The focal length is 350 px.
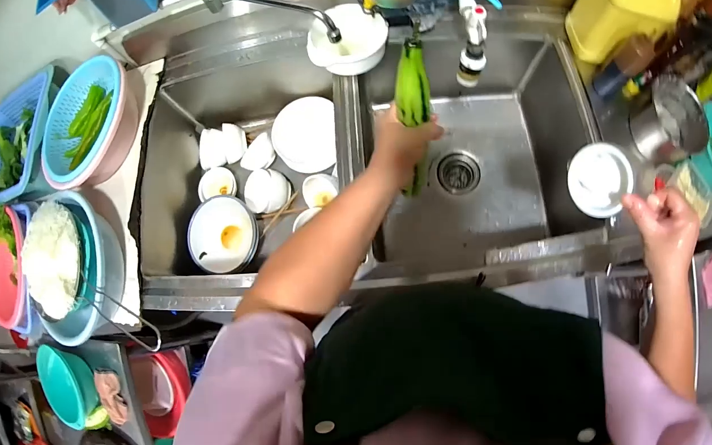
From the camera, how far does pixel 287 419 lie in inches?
7.55

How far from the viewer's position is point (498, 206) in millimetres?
845

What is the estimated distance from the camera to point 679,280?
22.6 centimetres

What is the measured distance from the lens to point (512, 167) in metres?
0.858

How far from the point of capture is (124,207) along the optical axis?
2.143ft

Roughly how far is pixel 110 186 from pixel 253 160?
0.394 meters

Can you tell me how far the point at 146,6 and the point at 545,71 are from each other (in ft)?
2.967

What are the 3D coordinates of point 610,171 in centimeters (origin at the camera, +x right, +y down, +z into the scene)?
(27.2, -5.1, 29.8)

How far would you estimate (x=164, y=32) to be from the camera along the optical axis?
2.173 ft

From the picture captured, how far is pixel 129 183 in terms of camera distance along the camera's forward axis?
65.8 cm

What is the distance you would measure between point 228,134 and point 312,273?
670 millimetres

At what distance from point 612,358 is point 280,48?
2.989ft

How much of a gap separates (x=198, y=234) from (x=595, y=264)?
2.997 feet

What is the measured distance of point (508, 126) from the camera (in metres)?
0.867

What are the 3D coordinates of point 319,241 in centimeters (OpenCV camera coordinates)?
(-3.7, 2.0, 35.6)

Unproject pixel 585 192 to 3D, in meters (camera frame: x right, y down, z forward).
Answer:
(0.245, -0.029, 0.315)

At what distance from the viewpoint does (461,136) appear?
0.895 m
